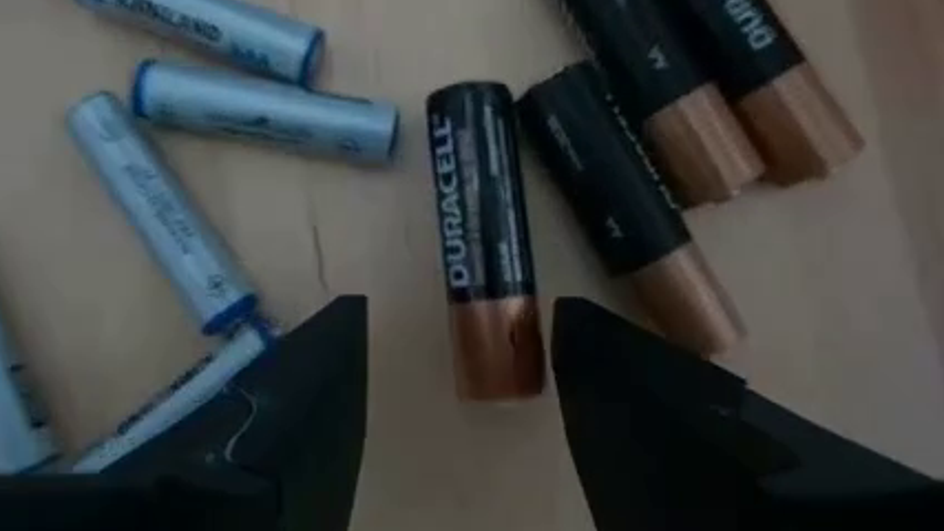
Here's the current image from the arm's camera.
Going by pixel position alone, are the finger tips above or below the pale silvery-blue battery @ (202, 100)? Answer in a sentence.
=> The finger tips appear below the pale silvery-blue battery @ (202, 100) in the picture.
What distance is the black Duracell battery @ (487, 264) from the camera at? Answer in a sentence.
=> The scene depth at the black Duracell battery @ (487, 264) is 10.5 cm.
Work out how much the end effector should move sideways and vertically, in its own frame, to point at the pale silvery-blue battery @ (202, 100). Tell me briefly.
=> You'd move 4.0 cm to the left and 3.1 cm up.
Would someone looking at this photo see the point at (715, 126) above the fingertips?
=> Yes.
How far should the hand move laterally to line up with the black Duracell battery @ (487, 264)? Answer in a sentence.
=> Measured left/right from the fingertips, the black Duracell battery @ (487, 264) sits 0.4 cm to the right.
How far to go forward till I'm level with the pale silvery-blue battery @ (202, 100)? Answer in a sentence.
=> The forward distance from the fingertips along the gripper's axis to the pale silvery-blue battery @ (202, 100) is 1.8 cm.
